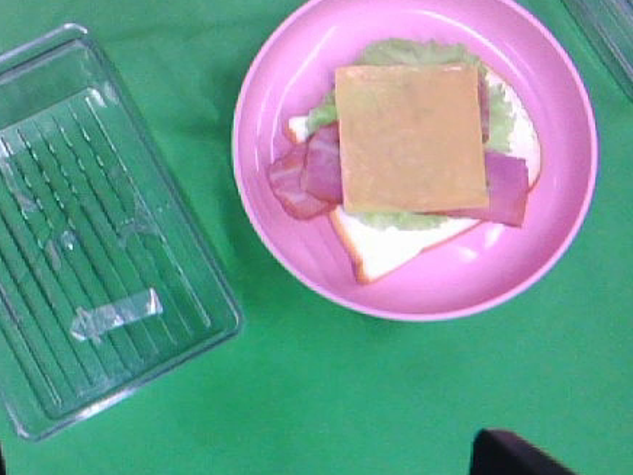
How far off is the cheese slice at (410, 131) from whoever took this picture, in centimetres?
Somewhere near 41.0 centimetres.
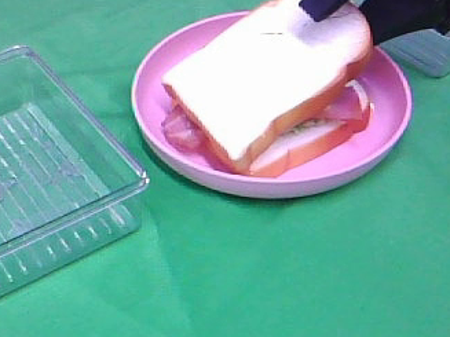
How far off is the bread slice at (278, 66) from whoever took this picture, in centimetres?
Somewhere near 48.5 centimetres.
